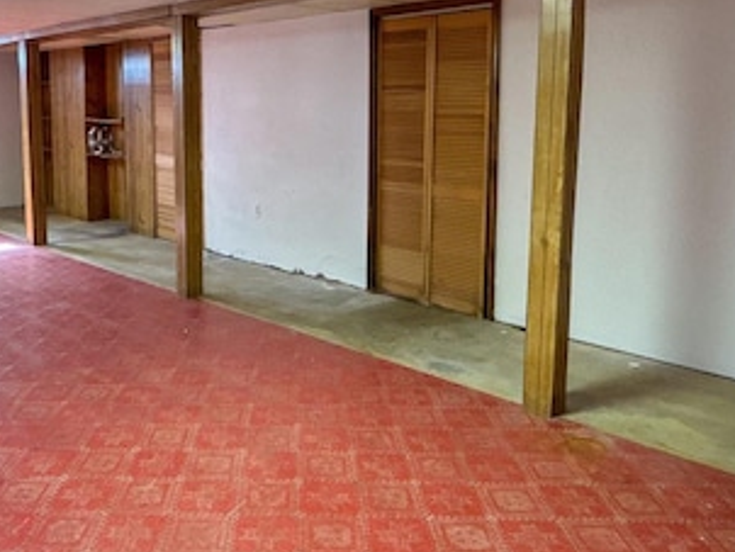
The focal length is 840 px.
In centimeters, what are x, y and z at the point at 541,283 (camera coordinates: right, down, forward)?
(87, 4, 432)

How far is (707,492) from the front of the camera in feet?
11.3

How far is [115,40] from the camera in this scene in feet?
32.5

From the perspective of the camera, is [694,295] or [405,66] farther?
[405,66]

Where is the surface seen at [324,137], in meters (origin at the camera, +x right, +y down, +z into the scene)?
(-0.38, -1.18, 7.26)

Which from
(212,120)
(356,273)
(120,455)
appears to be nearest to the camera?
(120,455)

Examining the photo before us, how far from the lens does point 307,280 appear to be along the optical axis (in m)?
7.42

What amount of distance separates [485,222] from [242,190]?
303cm

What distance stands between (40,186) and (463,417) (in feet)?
20.8

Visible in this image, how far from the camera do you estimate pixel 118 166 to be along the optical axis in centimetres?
1047

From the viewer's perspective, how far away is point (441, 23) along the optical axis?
20.4 ft

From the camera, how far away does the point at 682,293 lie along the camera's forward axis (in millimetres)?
5124

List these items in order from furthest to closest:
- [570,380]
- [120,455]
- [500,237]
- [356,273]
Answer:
[356,273]
[500,237]
[570,380]
[120,455]

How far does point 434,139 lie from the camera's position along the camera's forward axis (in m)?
6.37

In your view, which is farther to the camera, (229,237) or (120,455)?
(229,237)

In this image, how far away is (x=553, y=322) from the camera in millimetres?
4259

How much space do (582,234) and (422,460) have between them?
2446 mm

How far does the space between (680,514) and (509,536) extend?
2.32 ft

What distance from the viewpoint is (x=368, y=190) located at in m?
6.92

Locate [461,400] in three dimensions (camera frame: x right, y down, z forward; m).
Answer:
(0.49, 0.66, 4.46)

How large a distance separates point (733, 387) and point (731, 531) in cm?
181

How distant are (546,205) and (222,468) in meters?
2.02

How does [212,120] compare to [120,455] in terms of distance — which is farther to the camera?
[212,120]
